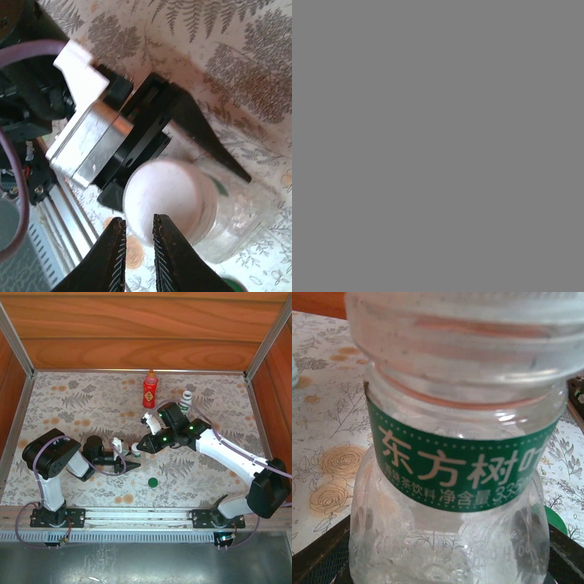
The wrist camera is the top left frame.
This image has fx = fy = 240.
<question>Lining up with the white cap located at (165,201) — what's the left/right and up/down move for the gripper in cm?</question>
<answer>right: 1.0 cm / up: 0.7 cm</answer>
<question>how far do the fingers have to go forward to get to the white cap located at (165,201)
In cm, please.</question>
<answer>about 0.7 cm</answer>
